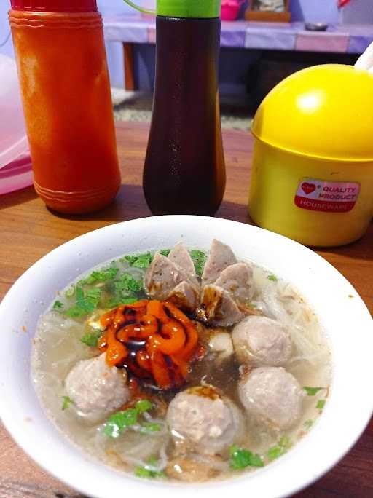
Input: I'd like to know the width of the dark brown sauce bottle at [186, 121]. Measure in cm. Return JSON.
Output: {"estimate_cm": 5.5}
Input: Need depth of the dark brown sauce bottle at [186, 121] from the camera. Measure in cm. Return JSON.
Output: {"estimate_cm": 48.3}
